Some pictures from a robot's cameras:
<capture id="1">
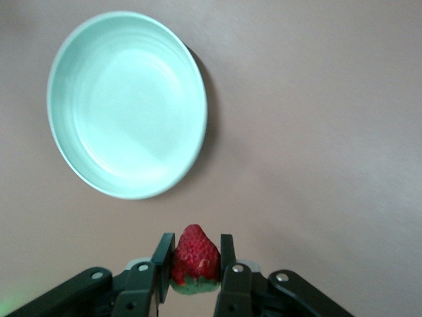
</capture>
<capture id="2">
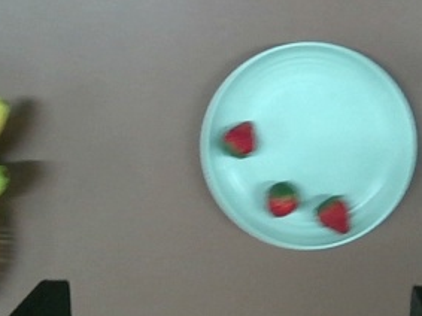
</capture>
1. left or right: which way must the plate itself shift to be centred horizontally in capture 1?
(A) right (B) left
A
